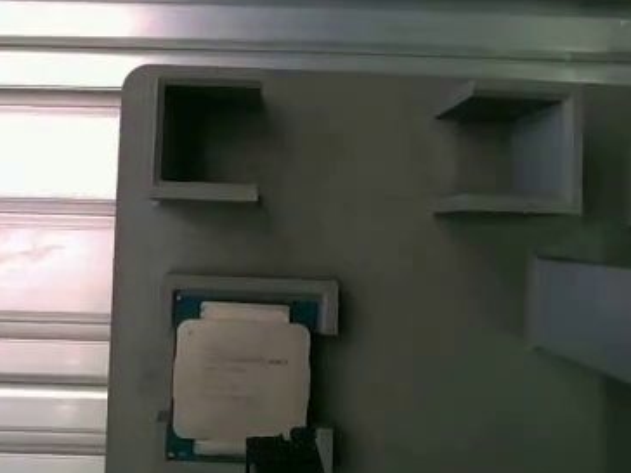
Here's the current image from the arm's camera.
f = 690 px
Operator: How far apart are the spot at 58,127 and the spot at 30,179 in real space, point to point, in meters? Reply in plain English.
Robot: My estimate is 0.021 m.
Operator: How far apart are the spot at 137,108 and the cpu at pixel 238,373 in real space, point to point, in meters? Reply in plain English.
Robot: My estimate is 0.095 m.
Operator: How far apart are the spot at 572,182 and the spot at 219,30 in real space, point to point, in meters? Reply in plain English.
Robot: My estimate is 0.127 m.
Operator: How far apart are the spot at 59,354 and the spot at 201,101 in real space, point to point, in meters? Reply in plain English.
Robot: My estimate is 0.102 m.
